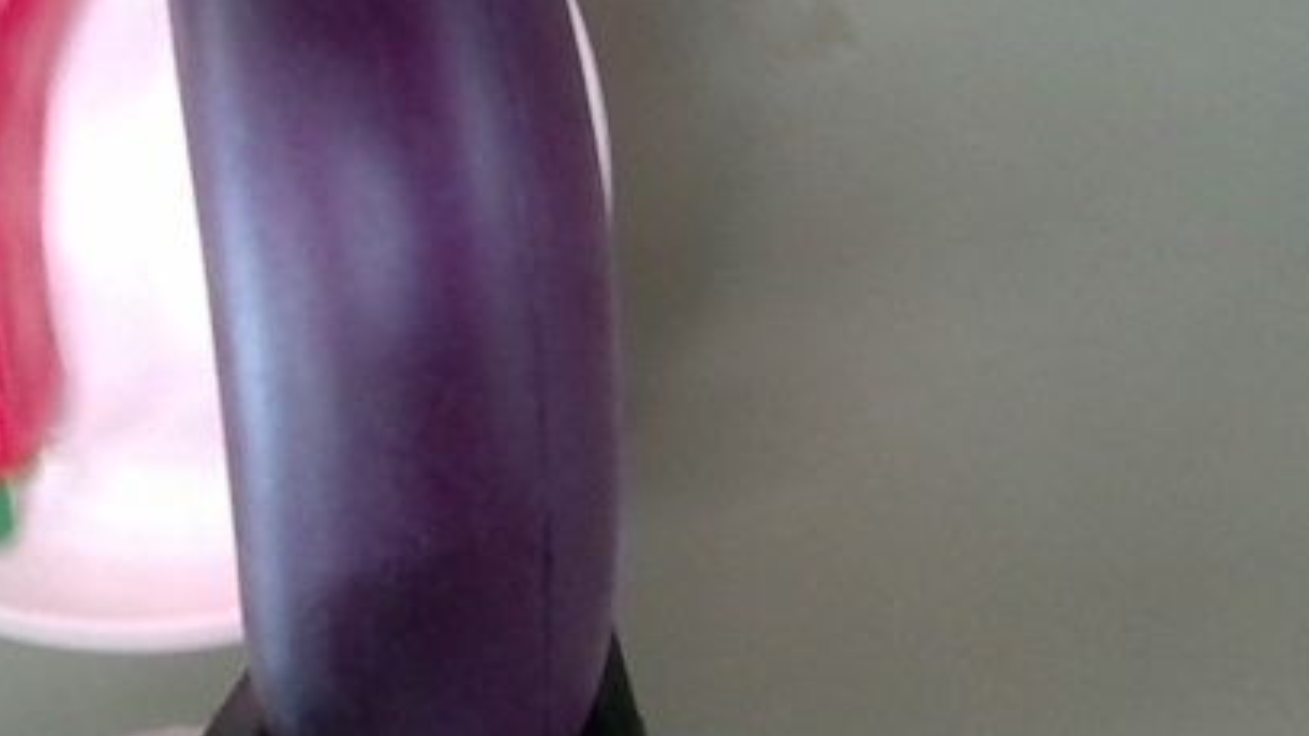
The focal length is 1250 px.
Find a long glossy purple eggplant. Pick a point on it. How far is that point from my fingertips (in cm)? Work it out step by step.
Where the fingertips would meet: at (440, 681), depth ~ 16.4 cm
Long glossy purple eggplant: at (390, 130), depth ~ 8.6 cm
Ahead = object depth - fingertip depth = 8.6 - 16.4 = -7.8 cm
Right of the fingertips ~ 0.2 cm
Down from the fingertips ~ -6.8 cm
Distance = sqrt(ahead**2 + right**2 + down**2) = sqrt((-7.8)**2 + 0.2**2 + (-6.8)**2) = 10.3 cm
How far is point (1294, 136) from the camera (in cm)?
24.8
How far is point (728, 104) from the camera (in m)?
0.25
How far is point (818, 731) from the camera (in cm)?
29.0
